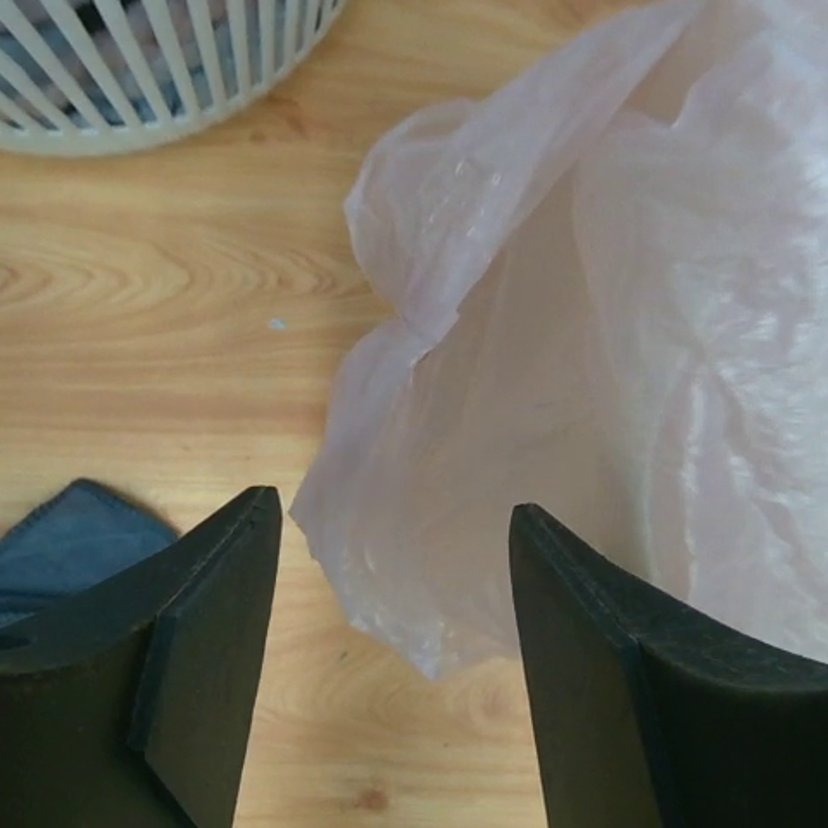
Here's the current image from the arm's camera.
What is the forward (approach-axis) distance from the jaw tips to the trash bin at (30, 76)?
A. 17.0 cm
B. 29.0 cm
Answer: A
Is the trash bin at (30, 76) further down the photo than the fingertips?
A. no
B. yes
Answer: A
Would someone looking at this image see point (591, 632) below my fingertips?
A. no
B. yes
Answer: B
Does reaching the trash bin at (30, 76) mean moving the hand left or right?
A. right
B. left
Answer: B
